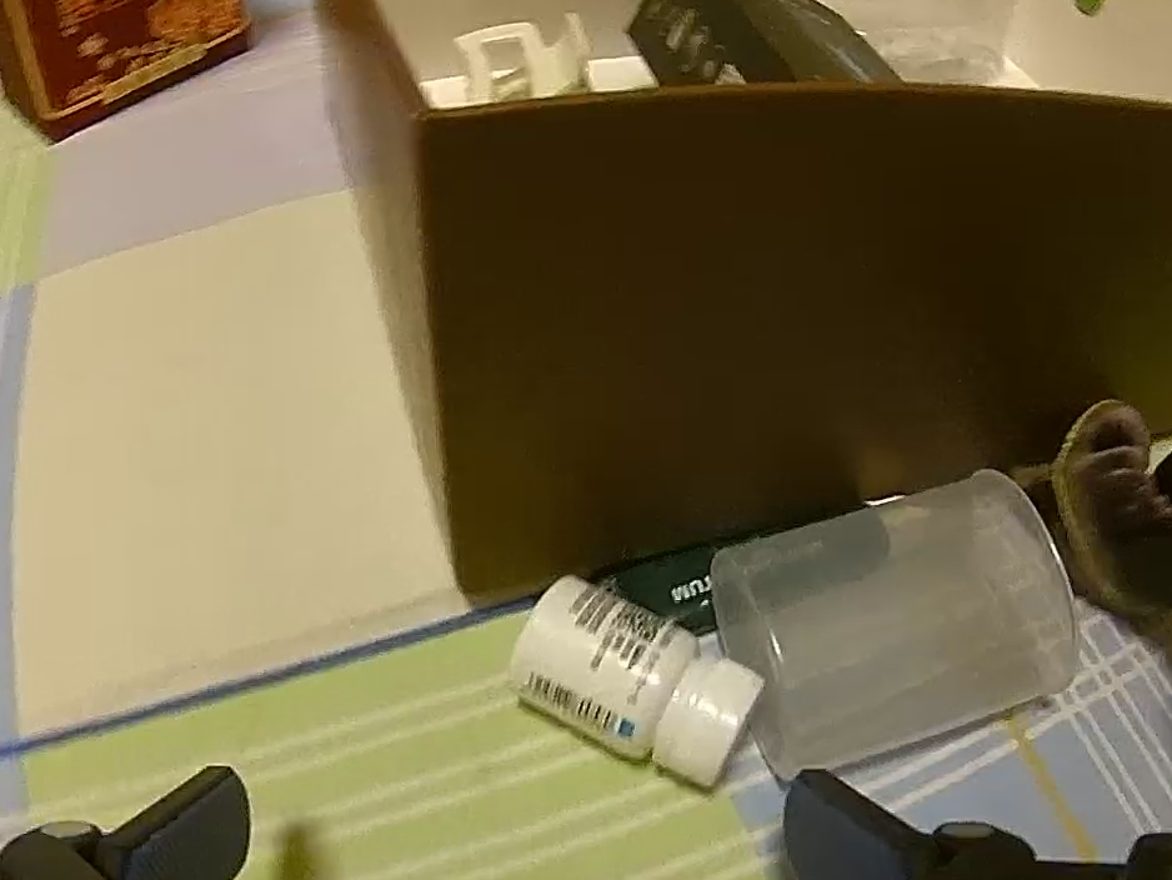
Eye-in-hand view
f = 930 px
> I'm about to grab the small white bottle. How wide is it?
For the small white bottle, the width is 0.028 m.
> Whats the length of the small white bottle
End to end, the small white bottle spans about 0.047 m.
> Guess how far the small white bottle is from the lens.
The distance from the camera to the small white bottle is 0.180 m.
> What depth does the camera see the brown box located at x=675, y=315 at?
From the viewpoint of this photo, the brown box located at x=675, y=315 is 0.152 m away.
